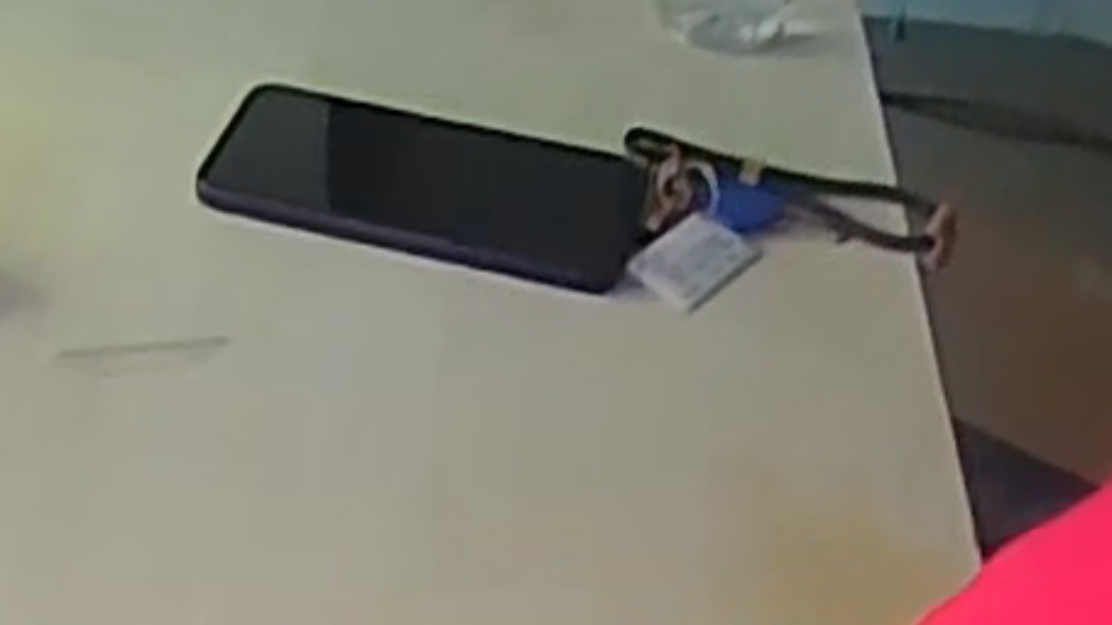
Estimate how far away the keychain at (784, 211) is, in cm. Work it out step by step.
Edge pixels: (624, 150), (957, 229)
Physical span parallel to the image plane ≈ 13.2 cm
Apparent span = √((957 − 624)² + (229 − 150)²) = 342 px
Focal length ≈ 1810 px
Depth = focal length × physical span / apparent span = 1810 × 13.2 / 342 = 69.9 cm
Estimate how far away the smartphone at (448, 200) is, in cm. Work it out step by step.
Edge pixels: (212, 145), (643, 232)
Physical span parallel to the image plane ≈ 17.1 cm
Apparent span = √((643 − 212)² + (232 − 145)²) = 440 px
Depth = focal length × physical span / apparent span = 1810 × 17.1 / 440 = 70.3 cm
